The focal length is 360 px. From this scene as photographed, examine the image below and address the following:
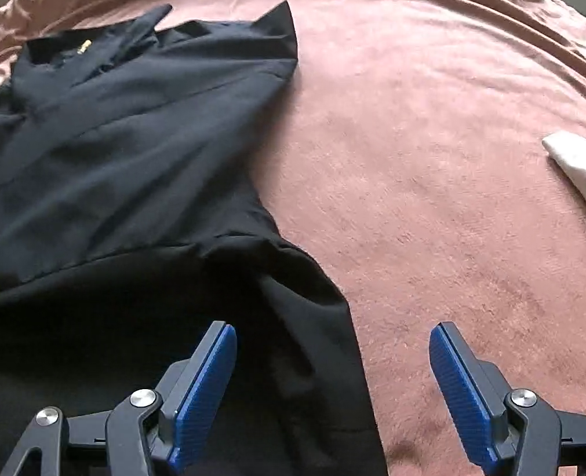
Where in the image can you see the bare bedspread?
(453,134)

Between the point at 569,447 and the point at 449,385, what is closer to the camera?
the point at 569,447

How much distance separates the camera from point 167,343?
160 mm

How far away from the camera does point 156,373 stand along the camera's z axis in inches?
6.05

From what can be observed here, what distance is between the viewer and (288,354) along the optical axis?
6.04 inches

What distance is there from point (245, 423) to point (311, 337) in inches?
2.03

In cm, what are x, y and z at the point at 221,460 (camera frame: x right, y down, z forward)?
(-3.4, 10.0, 14.1)

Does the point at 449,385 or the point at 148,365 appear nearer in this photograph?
the point at 449,385

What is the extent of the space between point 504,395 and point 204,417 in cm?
7.7

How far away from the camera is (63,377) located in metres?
0.149

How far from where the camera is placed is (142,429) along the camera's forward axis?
0.068 meters

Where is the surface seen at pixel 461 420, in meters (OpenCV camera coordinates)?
(0.043, 0.048, 0.080)

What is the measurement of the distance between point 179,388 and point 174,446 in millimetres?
17

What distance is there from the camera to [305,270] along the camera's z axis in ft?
0.539

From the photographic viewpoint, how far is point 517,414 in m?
0.065

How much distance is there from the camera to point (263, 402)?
15.6 centimetres

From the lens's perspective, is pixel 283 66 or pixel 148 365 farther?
pixel 283 66

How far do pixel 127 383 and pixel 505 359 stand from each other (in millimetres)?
196

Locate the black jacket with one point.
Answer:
[76,180]
